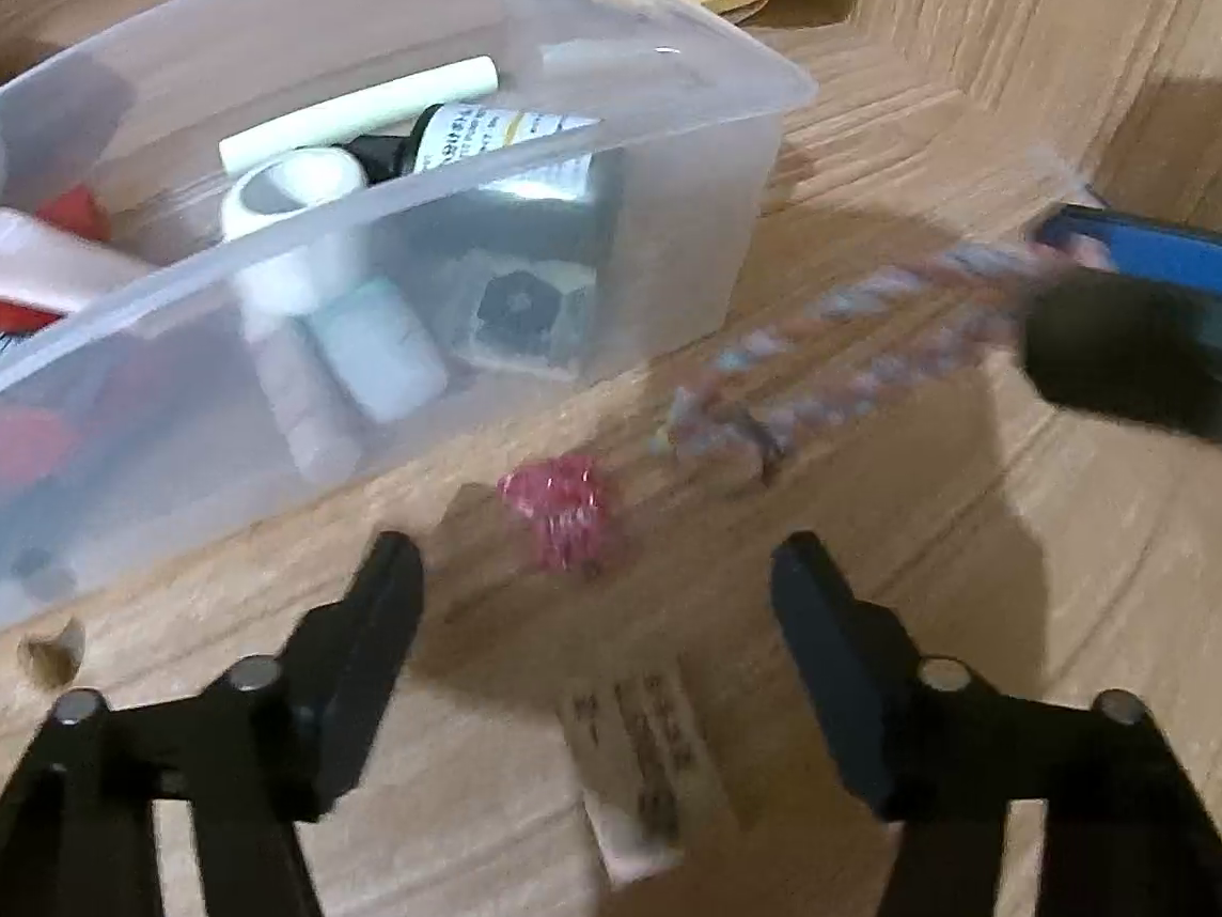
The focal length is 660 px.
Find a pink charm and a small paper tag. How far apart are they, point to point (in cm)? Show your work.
Pink charm: pixel (561, 515), depth ≈ 14.1 cm
Small paper tag: pixel (647, 766), depth ≈ 10.3 cm
Offset across the image ≈ 4.3 cm
Depth offset = 14.1 - 10.3 = 3.8 cm
Straight-line distance = sqrt(offset across the image^2 + depth offset^2) = sqrt(4.3^2 + 3.8^2) = 5.7 cm
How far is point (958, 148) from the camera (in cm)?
23.7
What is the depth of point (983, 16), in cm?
23.6
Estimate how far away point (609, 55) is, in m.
0.179
